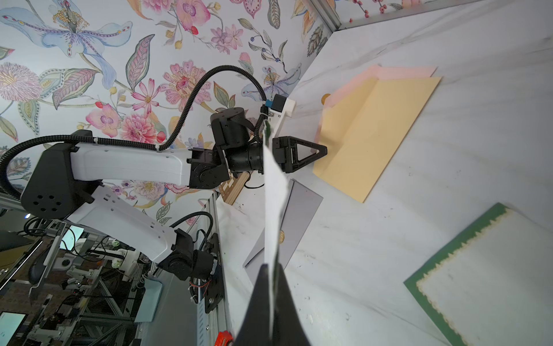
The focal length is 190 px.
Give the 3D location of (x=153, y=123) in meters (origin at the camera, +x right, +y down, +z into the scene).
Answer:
(-0.395, -0.135, 0.654)

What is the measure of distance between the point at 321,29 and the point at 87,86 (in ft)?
2.54

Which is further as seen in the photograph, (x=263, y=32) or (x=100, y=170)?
(x=263, y=32)

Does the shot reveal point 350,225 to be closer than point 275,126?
Yes

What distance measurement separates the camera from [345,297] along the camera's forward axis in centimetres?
26.7

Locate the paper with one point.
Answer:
[274, 191]

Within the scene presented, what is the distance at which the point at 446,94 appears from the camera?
0.28 metres

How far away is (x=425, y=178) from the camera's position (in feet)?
0.84

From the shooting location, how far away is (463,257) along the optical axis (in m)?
0.20

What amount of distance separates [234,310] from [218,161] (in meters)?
0.30

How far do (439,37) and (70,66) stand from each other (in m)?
0.87

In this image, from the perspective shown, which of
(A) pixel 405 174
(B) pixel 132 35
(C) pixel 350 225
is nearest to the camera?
(A) pixel 405 174

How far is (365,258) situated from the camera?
0.27 metres

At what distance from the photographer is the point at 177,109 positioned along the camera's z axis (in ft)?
2.17

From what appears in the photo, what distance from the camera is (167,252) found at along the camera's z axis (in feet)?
1.44

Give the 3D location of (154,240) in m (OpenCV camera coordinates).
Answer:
(-0.249, 0.149, 0.417)

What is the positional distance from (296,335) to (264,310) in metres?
0.01

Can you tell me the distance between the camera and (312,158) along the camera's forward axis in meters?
0.37

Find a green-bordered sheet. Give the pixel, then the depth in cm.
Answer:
[478,284], 18.5 cm
